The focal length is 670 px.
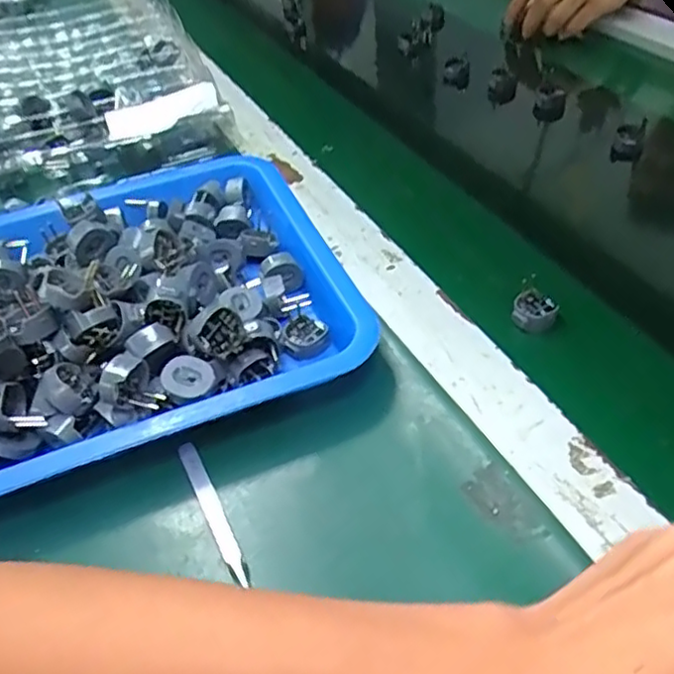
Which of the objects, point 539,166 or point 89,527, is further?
point 539,166

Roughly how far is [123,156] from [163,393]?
1.112 ft

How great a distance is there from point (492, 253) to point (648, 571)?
0.948 ft

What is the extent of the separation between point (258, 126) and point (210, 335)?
0.35 m

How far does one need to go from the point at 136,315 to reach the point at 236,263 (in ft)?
0.33

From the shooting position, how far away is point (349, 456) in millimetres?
364

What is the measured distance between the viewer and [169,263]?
1.402 feet

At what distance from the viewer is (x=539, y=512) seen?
1.042 feet

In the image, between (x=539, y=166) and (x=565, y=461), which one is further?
(x=539, y=166)

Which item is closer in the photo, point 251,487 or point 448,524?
point 448,524

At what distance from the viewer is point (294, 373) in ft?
1.20

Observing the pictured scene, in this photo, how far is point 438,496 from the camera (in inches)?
13.05

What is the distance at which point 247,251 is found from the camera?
1.554 ft

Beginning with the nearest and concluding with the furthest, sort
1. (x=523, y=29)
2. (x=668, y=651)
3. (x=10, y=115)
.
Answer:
1. (x=668, y=651)
2. (x=10, y=115)
3. (x=523, y=29)

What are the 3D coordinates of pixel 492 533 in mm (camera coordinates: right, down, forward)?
(73, 93, 315)

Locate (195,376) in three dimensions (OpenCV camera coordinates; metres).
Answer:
(-0.077, 0.021, 0.364)

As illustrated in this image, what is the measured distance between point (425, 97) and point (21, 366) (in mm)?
986

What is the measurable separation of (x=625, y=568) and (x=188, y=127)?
520 millimetres

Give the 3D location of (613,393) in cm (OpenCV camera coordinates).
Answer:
(15.7, 3.2, 38.1)

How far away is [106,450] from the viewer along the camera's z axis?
1.119 ft

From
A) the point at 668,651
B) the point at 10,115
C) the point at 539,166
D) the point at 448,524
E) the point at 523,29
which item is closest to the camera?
the point at 668,651

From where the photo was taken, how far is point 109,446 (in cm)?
34.1

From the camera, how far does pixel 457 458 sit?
1.125ft
